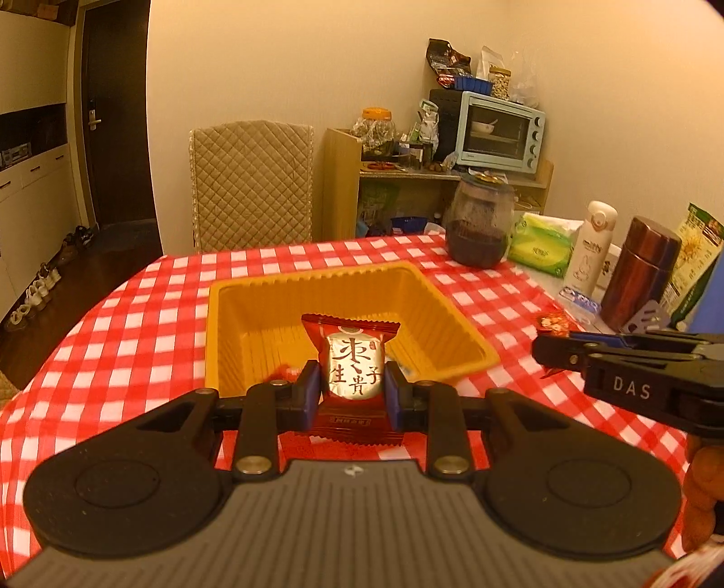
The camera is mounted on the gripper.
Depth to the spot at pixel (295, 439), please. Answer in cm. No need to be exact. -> 29
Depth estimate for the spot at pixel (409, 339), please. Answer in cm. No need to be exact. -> 43
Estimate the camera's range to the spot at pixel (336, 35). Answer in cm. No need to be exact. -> 109
